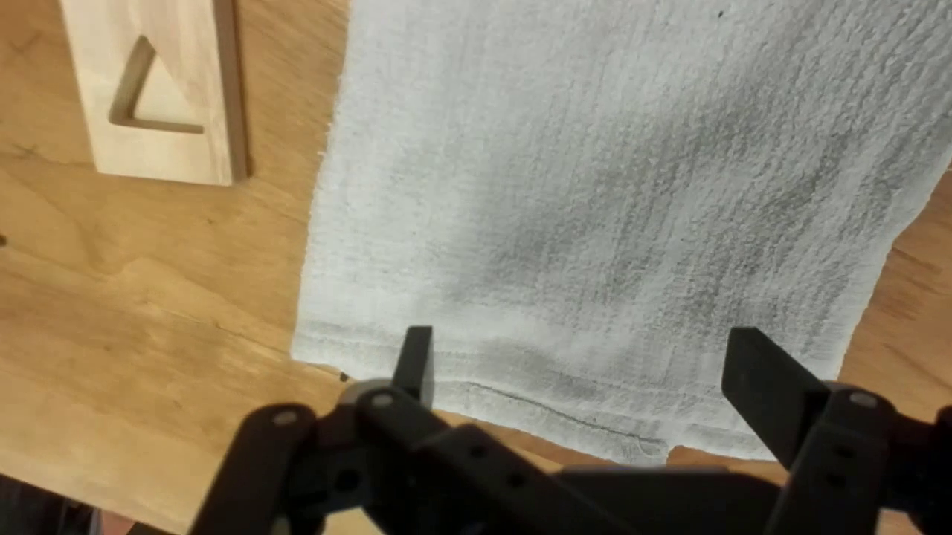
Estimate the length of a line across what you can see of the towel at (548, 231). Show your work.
Physical size ~ 22.1 cm
Endpoints: (309, 231), (901, 231)
Size in the image = 901 - 309 = 592 px
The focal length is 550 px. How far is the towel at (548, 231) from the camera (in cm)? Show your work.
Distance from the camera = focal length * physical size / size in the image = 550 * 22.1 / 592 = 20.5 cm
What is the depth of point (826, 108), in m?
0.177
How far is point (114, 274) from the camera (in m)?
0.243
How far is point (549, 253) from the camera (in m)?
0.206
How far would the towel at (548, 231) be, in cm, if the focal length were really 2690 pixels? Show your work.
Distance from the camera = focal length * physical size / size in the image = 2690 * 22.1 / 592 = 100.4 cm
